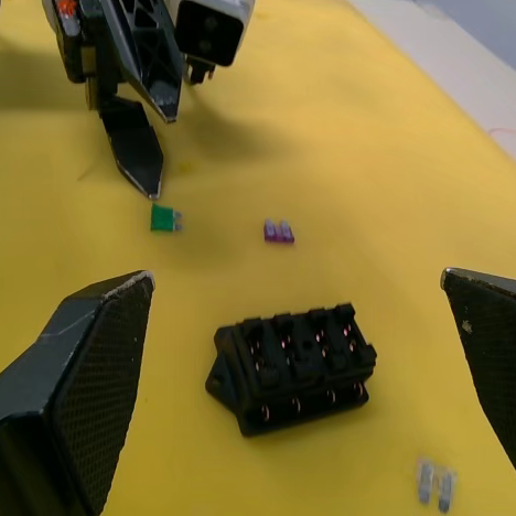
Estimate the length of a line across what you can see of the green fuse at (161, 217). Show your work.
Actual size ≈ 1.7 cm
Edges: (151, 217), (181, 217)
Size in the image = 181 − 151 = 30 px
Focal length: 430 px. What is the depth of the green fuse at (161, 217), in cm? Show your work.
Depth = focal length × actual size ÷ size in the image = 430 × 1.7 ÷ 30 = 24.4 cm
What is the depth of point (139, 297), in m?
0.095
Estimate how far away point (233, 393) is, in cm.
18.6
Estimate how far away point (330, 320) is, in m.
0.205
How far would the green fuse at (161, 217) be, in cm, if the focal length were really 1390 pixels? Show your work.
Depth = focal length × actual size ÷ size in the image = 1390 × 1.7 ÷ 30 = 78.8 cm
